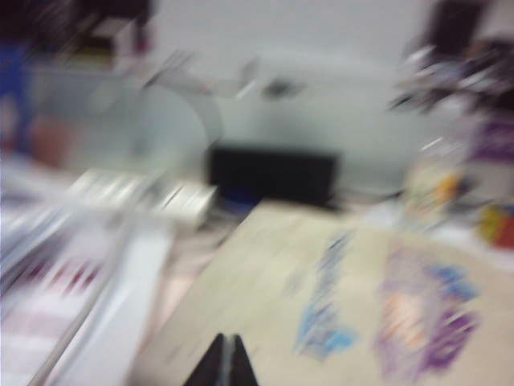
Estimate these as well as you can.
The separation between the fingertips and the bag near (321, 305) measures 27.3cm.
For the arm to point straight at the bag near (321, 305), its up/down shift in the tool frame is 18.5cm down.
